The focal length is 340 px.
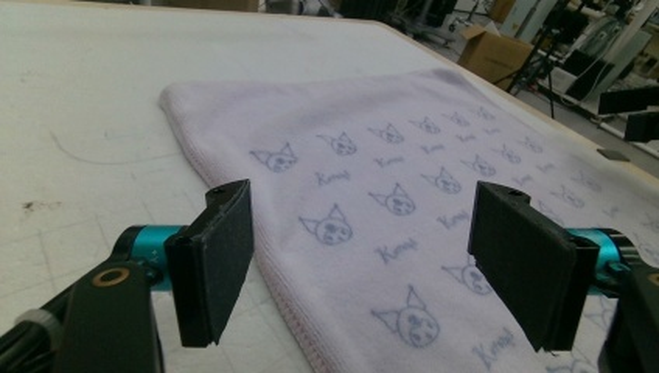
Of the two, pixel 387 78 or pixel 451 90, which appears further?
pixel 451 90

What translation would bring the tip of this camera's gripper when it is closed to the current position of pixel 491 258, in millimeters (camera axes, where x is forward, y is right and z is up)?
(-23, 34, -12)

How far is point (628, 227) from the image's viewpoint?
0.276 m

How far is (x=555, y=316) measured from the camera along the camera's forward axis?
67 millimetres

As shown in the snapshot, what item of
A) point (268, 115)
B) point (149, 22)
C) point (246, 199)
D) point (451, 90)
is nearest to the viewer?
point (246, 199)

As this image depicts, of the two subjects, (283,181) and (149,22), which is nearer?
(283,181)

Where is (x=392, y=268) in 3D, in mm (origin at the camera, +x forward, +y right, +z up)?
(175, 33, -42)

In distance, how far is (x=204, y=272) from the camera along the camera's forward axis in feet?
0.215

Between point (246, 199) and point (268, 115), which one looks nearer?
point (246, 199)

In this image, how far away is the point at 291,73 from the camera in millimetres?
320

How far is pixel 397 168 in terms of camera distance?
247 millimetres

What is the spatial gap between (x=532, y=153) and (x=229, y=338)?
333mm

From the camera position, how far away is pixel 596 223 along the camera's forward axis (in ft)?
0.877

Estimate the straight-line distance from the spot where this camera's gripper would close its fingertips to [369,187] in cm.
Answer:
10.9

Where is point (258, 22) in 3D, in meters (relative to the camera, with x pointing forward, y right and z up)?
(0.406, -0.086, 0.198)

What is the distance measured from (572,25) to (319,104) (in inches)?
143.54

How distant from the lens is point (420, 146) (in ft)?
0.923

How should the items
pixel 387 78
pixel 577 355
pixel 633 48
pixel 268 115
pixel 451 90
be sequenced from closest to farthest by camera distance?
pixel 577 355 → pixel 268 115 → pixel 387 78 → pixel 451 90 → pixel 633 48

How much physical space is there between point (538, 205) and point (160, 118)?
282 millimetres

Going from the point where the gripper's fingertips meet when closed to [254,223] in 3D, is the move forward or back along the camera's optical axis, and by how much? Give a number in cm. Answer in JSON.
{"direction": "forward", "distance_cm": 5.9}

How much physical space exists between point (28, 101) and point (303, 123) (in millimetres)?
167

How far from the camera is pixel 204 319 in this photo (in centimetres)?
6.6

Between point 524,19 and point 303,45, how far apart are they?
3741mm

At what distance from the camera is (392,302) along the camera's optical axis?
0.159 metres

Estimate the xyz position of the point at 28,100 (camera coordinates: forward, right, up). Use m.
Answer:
(0.194, -0.174, 0.050)

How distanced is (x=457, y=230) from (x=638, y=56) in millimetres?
3746

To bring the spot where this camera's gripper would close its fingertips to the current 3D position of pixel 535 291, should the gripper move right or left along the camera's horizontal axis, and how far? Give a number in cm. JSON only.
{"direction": "right", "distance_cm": 3.5}
